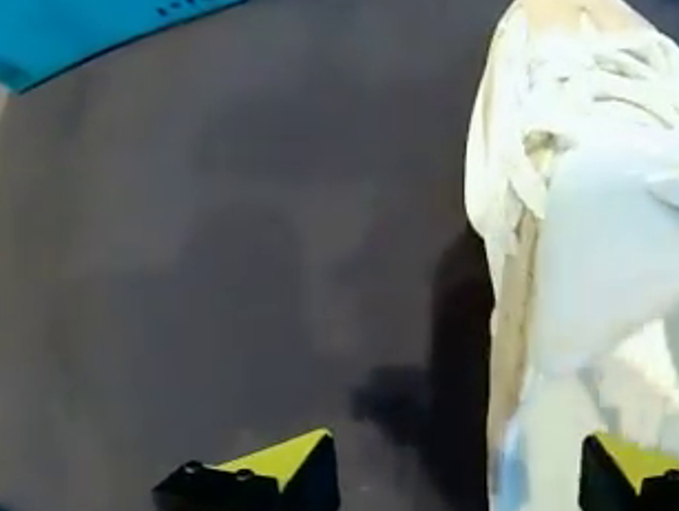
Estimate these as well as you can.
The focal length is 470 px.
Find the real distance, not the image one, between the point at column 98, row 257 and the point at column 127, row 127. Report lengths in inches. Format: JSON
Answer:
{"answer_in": 3.6}
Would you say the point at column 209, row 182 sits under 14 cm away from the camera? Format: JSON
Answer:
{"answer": false}
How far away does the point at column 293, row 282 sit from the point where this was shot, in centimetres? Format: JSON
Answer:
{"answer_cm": 23.5}
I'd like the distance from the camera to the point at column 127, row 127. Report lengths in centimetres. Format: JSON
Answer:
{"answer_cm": 30.6}
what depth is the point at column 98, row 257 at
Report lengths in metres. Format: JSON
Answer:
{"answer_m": 0.290}
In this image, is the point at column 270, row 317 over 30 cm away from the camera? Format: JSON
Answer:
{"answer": false}
